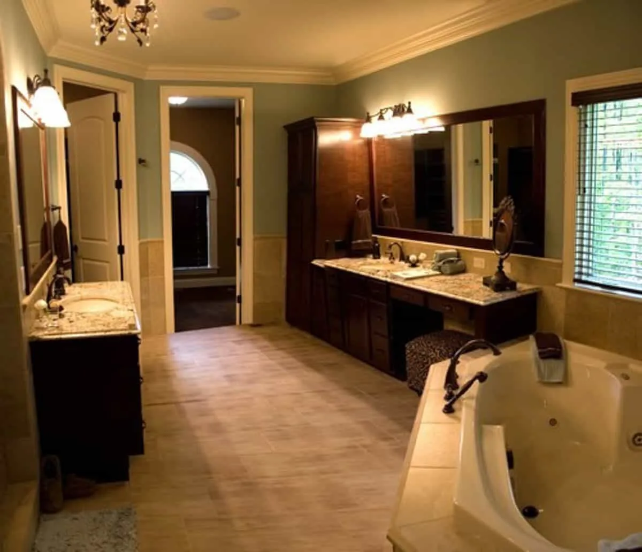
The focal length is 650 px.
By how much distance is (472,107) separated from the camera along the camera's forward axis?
15.2ft

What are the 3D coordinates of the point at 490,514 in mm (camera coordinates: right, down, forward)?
(509, 718, 1955)

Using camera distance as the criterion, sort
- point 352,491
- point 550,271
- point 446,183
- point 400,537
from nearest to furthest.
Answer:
point 400,537 < point 352,491 < point 550,271 < point 446,183

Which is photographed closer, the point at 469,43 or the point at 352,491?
the point at 352,491

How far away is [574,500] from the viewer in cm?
287

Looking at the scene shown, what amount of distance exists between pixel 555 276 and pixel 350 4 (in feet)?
6.94

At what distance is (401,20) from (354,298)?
2.10 meters

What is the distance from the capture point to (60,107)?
3758 millimetres

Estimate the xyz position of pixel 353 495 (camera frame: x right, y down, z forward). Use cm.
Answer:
(16, 104, 310)

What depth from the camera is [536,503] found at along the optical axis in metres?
2.86

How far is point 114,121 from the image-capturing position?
586cm

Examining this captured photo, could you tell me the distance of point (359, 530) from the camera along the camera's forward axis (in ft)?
9.11

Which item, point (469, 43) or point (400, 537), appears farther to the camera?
point (469, 43)

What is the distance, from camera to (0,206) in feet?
8.65

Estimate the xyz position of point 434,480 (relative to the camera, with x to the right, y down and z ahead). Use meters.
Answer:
(0.40, 0.72, 2.28)

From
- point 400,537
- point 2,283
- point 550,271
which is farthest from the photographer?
point 550,271

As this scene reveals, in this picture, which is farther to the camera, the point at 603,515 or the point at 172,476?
the point at 172,476

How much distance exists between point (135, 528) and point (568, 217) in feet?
9.52

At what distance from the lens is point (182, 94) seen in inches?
242

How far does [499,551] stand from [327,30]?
3909 millimetres

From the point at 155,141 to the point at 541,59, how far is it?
3587 millimetres

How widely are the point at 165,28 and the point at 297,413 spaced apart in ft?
9.39

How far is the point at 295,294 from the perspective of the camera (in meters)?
6.35
